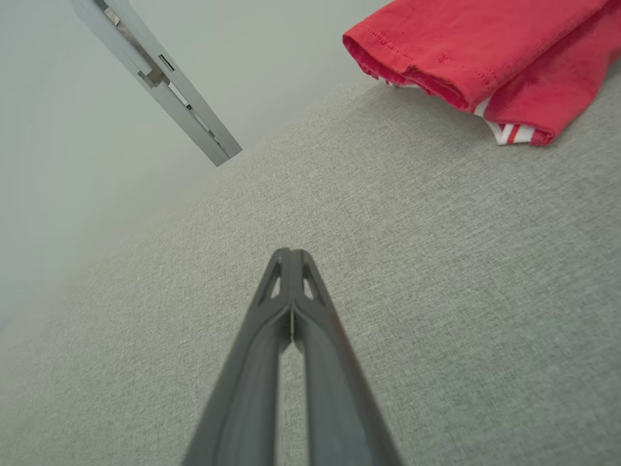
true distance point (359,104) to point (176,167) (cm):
53.9
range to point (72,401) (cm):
25.4
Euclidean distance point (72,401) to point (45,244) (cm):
71.0
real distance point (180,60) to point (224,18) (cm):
11.6
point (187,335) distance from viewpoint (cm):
23.0
